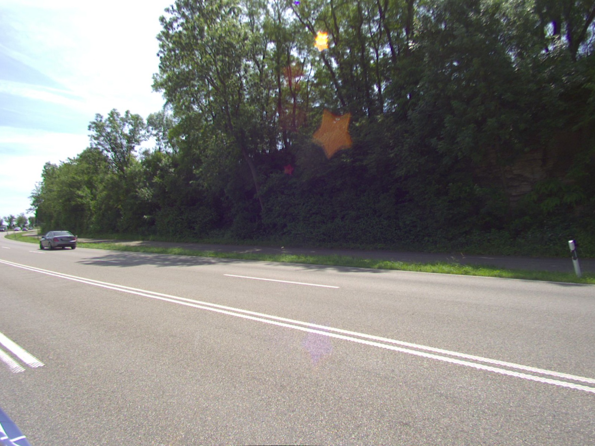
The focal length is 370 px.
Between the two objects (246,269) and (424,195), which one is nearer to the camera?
(246,269)

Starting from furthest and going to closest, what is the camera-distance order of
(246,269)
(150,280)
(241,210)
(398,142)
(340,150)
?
(241,210), (340,150), (398,142), (246,269), (150,280)

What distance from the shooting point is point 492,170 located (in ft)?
65.3

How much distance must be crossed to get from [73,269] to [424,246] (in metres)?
16.2

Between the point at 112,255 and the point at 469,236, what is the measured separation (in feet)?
65.8

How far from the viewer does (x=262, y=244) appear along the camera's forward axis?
26477 mm

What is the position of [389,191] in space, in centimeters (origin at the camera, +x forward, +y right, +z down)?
(2064, 503, -169)

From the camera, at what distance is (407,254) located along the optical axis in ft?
60.4

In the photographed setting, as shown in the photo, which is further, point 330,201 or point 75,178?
point 75,178

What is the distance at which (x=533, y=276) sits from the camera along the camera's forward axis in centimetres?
984

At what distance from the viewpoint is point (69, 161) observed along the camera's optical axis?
205 feet

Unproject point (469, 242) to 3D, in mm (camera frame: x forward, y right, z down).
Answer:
(18255, 8269, 927)

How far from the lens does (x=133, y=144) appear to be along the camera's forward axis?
46356 millimetres

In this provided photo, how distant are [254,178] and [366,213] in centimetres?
1033

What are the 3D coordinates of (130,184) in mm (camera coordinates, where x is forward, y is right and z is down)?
(41664, -19101, -4274)

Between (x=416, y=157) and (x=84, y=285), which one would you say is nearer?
(x=84, y=285)

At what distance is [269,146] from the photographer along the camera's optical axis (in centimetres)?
2953

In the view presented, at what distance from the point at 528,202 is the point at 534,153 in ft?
9.75

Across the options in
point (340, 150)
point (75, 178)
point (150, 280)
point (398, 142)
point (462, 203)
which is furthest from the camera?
point (75, 178)

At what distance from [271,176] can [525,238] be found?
1575 cm

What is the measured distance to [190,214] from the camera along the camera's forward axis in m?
34.1

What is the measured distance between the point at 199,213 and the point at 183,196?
8.42 feet

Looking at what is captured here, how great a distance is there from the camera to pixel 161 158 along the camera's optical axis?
44908 millimetres
